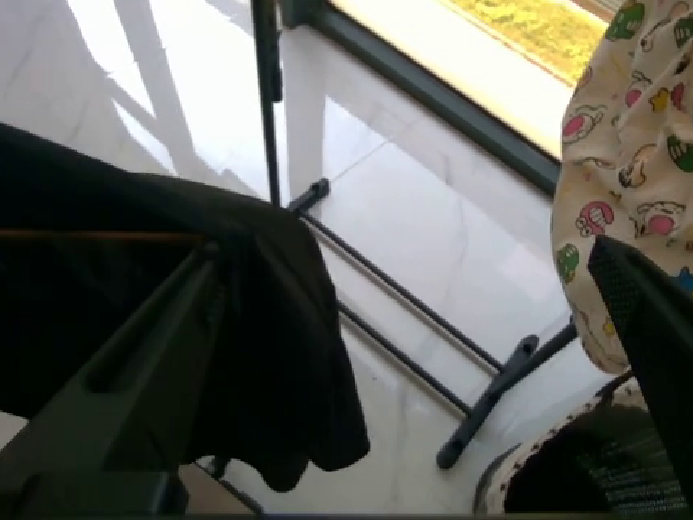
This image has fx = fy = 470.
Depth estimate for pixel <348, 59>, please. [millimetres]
About 1111 millimetres from the camera.
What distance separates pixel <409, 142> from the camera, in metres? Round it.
Roughly 1.01 metres.
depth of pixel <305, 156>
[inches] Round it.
About 40 inches from the camera.
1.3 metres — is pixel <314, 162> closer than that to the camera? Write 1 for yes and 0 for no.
1
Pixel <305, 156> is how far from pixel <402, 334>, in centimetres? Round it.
I'd say 43 centimetres.
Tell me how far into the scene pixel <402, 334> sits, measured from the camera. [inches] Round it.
It's about 34 inches away.
